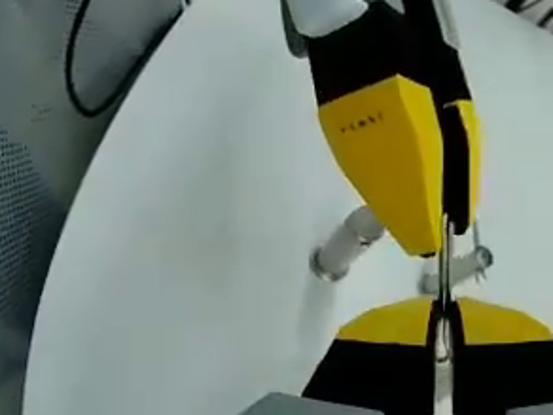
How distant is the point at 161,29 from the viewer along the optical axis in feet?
1.006

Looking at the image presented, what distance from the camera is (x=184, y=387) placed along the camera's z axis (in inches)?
7.96

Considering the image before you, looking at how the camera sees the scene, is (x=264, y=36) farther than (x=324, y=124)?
Yes

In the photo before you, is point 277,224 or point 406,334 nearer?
point 406,334

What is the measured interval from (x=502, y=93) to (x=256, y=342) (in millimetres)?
358

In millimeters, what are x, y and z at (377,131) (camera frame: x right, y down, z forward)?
(26, -20, 100)

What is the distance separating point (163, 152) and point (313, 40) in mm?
178

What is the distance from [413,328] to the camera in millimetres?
89

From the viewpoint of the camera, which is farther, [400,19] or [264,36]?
[264,36]

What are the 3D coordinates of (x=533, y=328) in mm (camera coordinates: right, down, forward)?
(55, 31, 76)

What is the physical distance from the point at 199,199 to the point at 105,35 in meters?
0.141

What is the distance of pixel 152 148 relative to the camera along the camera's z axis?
258 millimetres

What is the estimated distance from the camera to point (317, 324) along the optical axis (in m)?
0.233

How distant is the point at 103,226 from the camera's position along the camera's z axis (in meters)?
0.230

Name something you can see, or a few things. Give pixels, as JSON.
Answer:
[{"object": "thin cotter pin", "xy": [442, 270]}]

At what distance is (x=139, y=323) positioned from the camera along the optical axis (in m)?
0.212

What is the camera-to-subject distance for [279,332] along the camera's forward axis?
8.91 inches

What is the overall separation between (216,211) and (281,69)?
0.135 m
